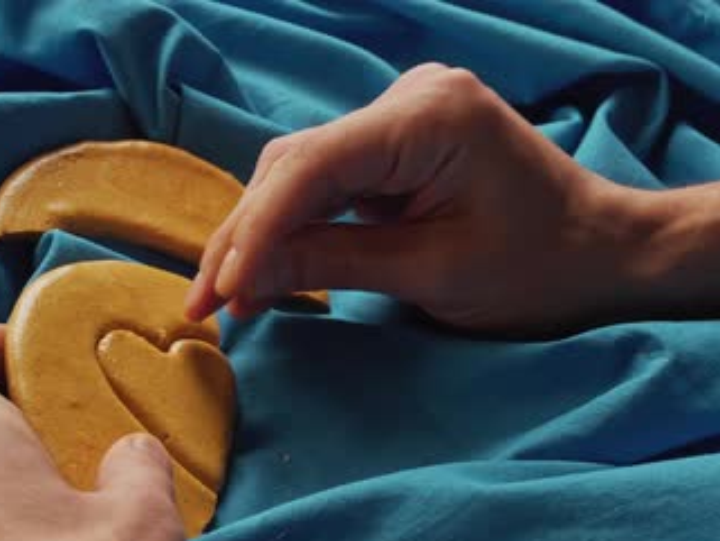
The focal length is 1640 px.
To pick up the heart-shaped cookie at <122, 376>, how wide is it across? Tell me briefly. 8.7 centimetres
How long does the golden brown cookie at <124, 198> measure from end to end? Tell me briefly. About 11.9 centimetres.
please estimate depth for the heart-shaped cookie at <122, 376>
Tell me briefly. About 52.1 centimetres from the camera.
